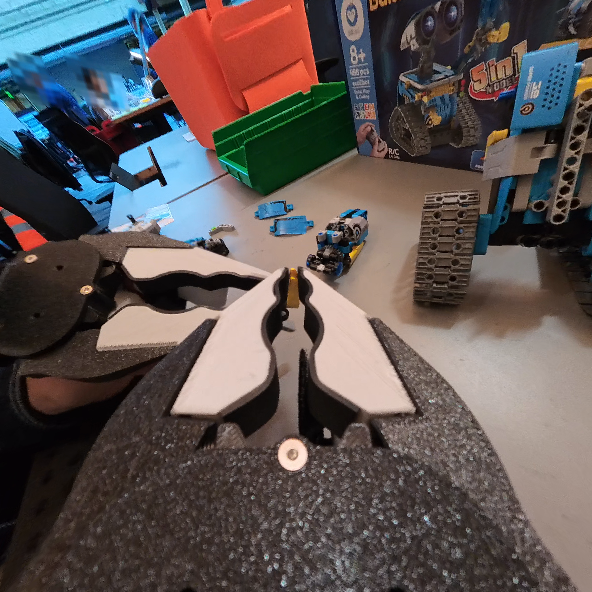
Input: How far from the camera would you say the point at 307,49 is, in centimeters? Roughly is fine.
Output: I'd say 60 centimeters.
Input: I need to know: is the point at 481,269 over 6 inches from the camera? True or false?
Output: True
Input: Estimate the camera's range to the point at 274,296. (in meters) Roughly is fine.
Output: Roughly 0.11 meters from the viewpoint.
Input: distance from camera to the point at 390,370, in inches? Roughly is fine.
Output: Looks like 3 inches.
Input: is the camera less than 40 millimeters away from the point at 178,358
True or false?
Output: False
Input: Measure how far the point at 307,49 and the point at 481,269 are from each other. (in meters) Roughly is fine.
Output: Best guess: 0.69 meters.
